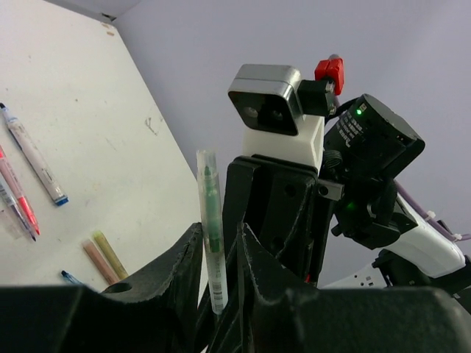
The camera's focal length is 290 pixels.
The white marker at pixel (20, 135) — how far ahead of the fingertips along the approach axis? I'd say 187 mm.
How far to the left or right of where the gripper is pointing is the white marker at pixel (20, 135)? Best guess: 254 mm to the left.
